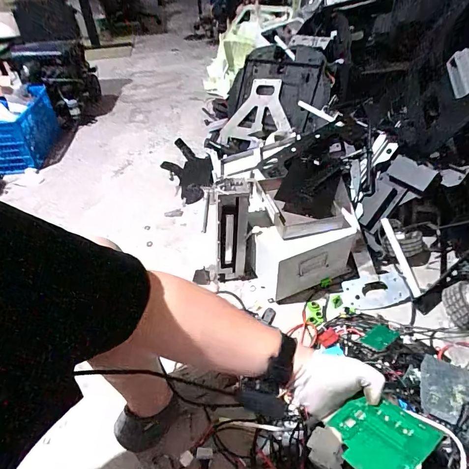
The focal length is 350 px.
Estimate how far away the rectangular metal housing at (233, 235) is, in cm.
105.6
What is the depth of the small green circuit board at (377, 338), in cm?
93.8
